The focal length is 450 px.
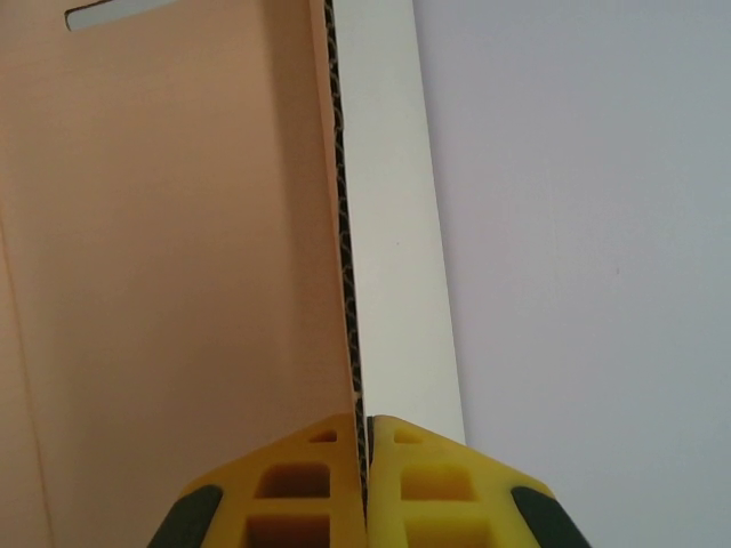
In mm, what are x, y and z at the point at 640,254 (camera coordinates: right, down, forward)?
(256, -18, 416)

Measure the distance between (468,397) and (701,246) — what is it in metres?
0.287

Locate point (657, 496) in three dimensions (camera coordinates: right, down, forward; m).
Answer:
(0.296, 0.228, 0.451)

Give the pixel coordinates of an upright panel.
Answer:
[171, 228]

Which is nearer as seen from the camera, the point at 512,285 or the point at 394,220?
the point at 394,220

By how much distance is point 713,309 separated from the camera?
1.299 ft

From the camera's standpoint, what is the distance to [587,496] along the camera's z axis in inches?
19.21

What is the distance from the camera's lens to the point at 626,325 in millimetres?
435

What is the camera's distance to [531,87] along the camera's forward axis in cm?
43.7

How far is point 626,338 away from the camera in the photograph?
1.436 feet

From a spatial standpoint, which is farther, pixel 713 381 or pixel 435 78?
pixel 435 78

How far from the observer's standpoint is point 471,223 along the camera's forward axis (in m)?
0.498

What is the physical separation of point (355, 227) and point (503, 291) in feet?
0.728

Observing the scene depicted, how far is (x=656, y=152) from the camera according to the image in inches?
15.45

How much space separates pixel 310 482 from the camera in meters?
0.073

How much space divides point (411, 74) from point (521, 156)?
0.460 ft

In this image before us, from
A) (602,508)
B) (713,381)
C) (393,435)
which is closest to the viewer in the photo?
(393,435)

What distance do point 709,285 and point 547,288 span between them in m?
0.138
